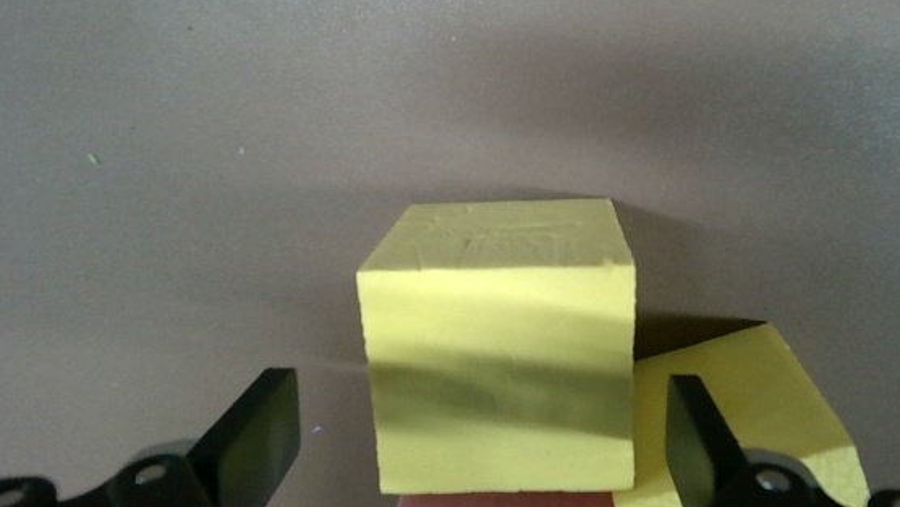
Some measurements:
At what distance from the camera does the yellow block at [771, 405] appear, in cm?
It's about 16.8 cm away.
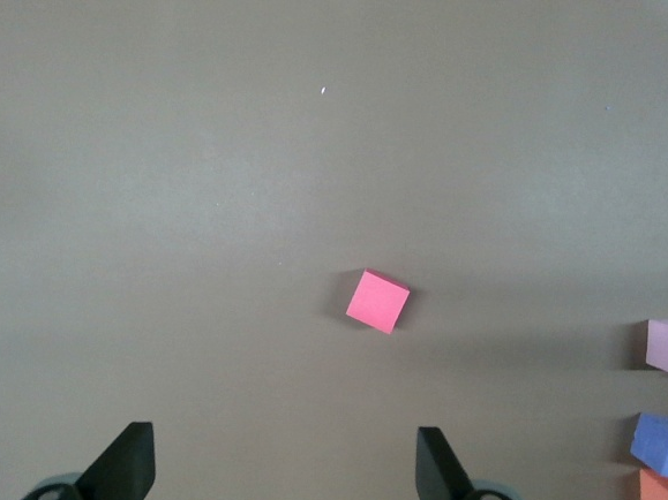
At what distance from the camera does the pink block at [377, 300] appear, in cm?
It's about 55.2 cm away.
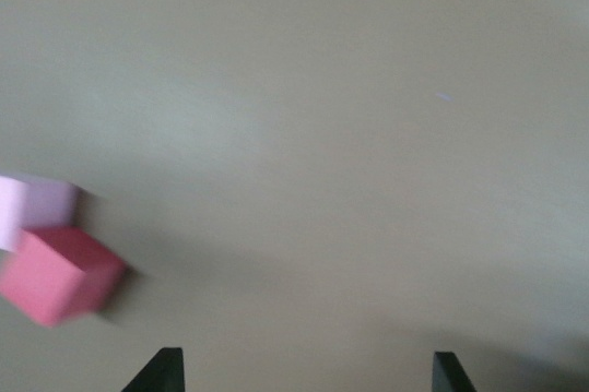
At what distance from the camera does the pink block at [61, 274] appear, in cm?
It's about 34.8 cm away.
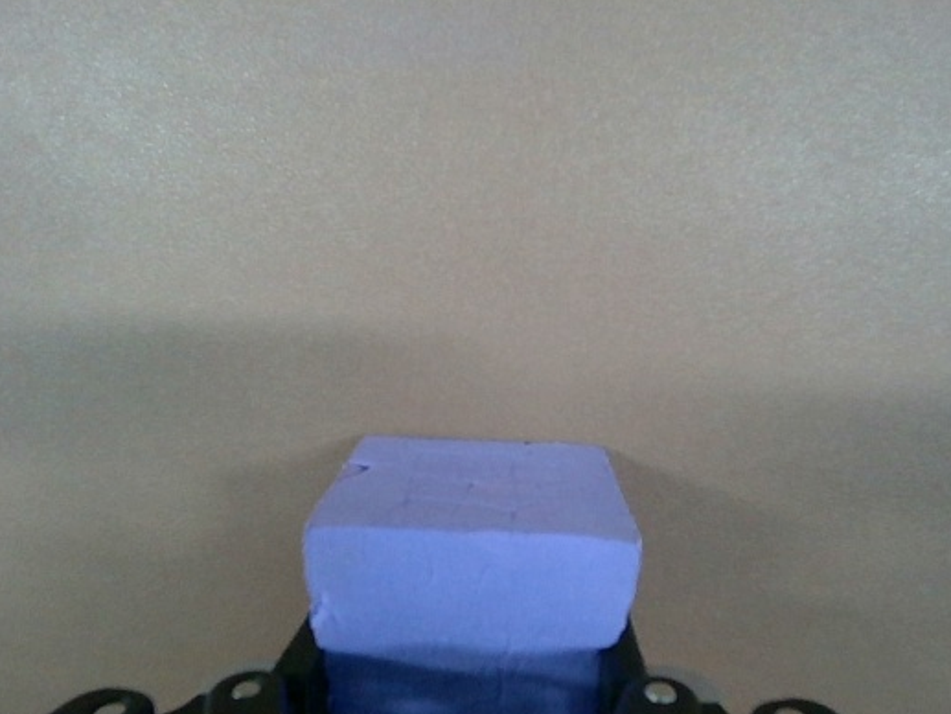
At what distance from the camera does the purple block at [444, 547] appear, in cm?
It's about 12.3 cm away.
